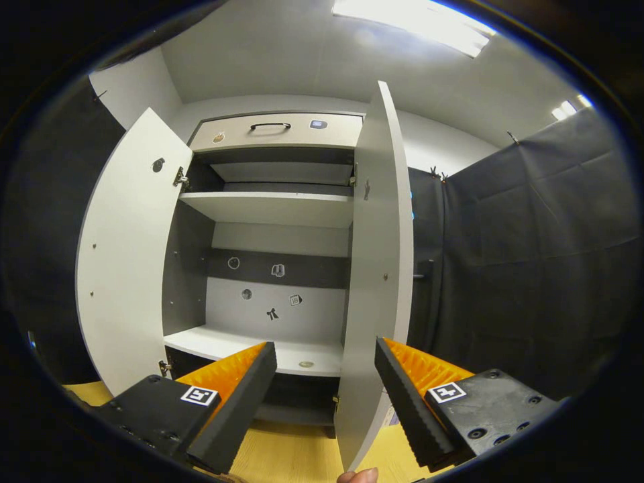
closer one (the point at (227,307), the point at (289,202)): the point at (289,202)
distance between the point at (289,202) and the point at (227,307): 48.0cm
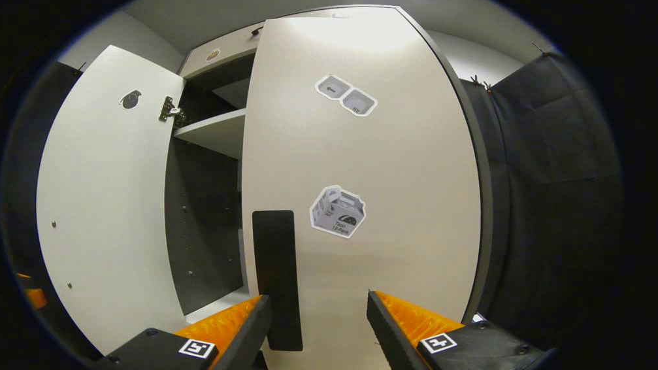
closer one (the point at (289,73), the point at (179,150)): the point at (289,73)
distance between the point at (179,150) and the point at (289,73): 29.5cm
